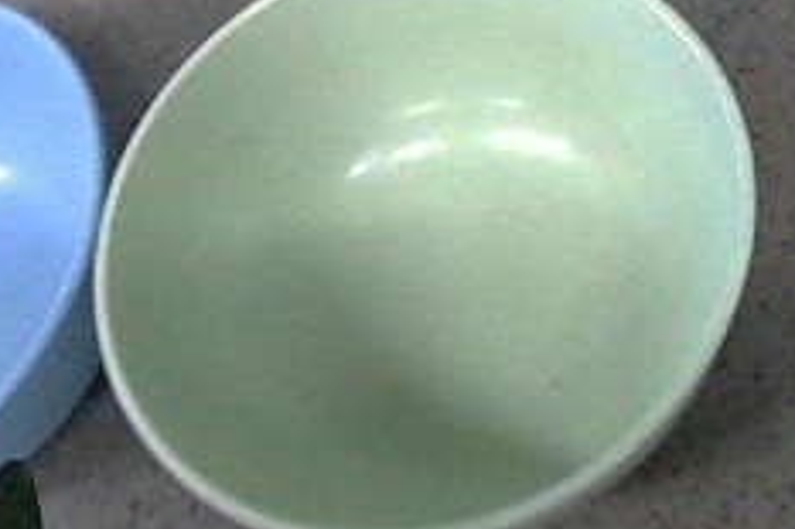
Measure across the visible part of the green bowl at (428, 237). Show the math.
True span ≈ 12.7 cm
Edges: (100, 244), (752, 244)
Span in the image = 752 − 100 = 652 px
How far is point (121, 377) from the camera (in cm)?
25.7
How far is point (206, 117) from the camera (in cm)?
29.3
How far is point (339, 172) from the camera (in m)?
0.316
